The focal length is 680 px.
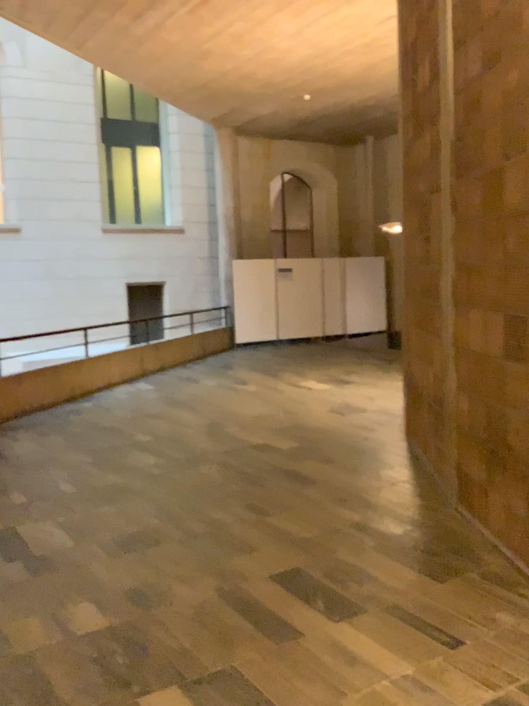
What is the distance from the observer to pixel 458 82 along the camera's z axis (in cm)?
401

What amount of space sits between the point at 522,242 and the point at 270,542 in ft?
7.08

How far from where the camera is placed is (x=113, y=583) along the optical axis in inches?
139

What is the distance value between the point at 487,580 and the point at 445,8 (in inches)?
130

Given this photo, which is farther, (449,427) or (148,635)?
(449,427)

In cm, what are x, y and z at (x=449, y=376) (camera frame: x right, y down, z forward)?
(120, 15, 443)

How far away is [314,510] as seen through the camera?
176 inches

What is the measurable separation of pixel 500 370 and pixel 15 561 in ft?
9.37

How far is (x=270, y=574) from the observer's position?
11.7 feet

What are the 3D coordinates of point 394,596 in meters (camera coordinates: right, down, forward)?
(0.62, 1.16, 3.27)

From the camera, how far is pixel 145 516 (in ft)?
14.7

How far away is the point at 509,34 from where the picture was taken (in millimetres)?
3245

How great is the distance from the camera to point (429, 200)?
4524 mm

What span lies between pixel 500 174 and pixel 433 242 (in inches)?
45.3

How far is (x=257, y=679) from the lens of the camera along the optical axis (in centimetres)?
266

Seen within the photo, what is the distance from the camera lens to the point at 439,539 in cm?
392

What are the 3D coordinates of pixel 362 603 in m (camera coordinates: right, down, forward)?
(0.46, 1.17, 3.22)

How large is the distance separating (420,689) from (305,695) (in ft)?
1.41

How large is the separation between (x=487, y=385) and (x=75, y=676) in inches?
97.7
